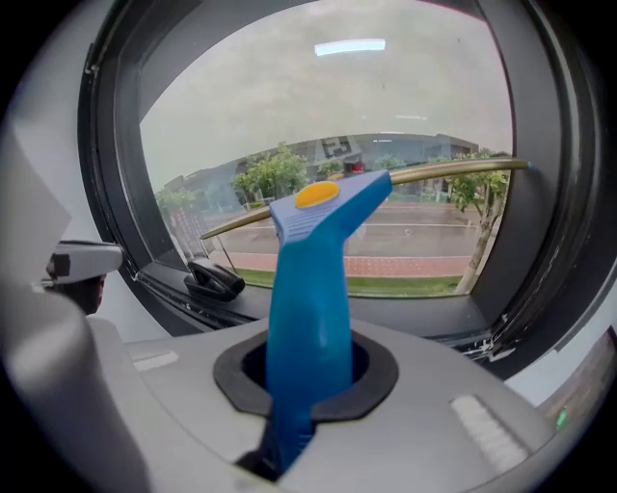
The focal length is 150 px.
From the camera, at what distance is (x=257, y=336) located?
0.066 metres

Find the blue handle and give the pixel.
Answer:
(309, 288)
